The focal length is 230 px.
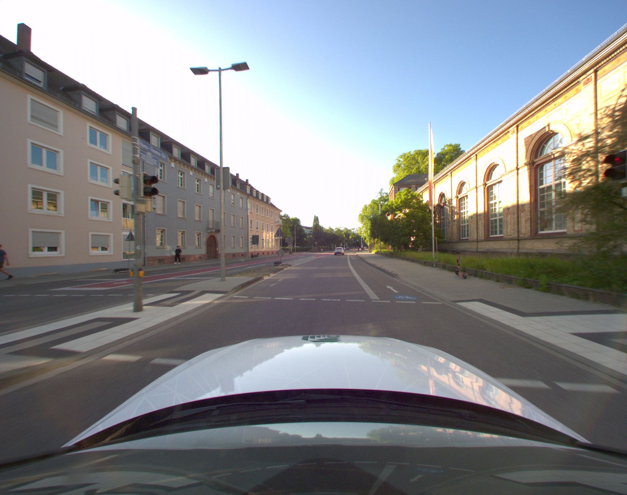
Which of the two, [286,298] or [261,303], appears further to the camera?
[286,298]

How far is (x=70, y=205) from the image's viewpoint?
1606cm

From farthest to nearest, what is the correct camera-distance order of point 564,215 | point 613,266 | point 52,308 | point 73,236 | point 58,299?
point 73,236
point 58,299
point 564,215
point 52,308
point 613,266

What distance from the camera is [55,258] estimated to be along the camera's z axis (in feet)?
50.1

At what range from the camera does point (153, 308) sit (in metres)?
5.71

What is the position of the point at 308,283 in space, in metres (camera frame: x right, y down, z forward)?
(-0.40, 1.53, 9.75)

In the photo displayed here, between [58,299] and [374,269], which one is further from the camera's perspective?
[374,269]

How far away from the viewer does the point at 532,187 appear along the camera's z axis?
1478 centimetres

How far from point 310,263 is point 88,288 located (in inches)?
613

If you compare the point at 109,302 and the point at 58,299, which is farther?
the point at 58,299

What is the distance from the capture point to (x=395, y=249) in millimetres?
27139

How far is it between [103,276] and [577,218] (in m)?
22.0

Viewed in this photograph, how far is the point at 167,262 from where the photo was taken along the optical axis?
24.5 m

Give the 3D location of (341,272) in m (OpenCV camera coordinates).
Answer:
(1.45, 1.60, 14.38)

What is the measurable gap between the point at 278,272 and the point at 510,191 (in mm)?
17184

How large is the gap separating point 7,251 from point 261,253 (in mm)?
36802

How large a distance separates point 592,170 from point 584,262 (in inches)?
131

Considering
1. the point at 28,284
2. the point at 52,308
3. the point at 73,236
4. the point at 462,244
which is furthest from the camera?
the point at 462,244

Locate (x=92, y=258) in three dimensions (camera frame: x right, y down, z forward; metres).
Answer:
(-16.76, 0.94, 17.42)

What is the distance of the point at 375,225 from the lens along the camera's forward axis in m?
28.1

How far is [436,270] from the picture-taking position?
1345 cm

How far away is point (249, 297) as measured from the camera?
720 centimetres

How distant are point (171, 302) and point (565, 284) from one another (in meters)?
10.6
